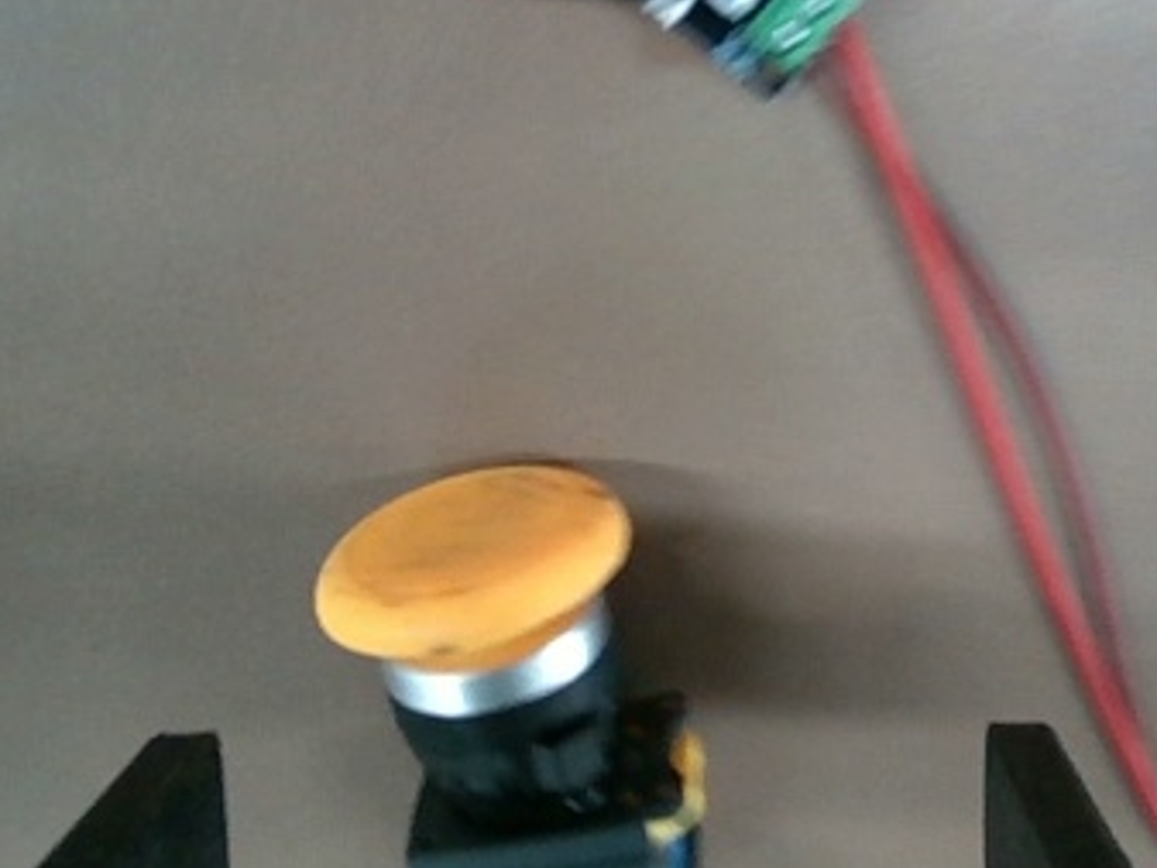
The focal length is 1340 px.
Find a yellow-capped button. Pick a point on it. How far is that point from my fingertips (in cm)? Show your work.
Where the fingertips would meet: pixel (610, 761), depth ≈ 16.4 cm
Yellow-capped button: pixel (482, 567), depth ≈ 16.3 cm
Ahead = object depth - fingertip depth = 16.3 - 16.4 = -0.1 cm
Right of the fingertips ≈ -1.6 cm
Down from the fingertips ≈ -2.4 cm
Straight-line distance = √(ahead² + right² + down²) = √((-0.1)² + (-1.6)² + (-2.4)²) = 2.9 cm
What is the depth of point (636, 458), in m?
0.183
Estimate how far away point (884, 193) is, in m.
0.174
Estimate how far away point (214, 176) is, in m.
0.173
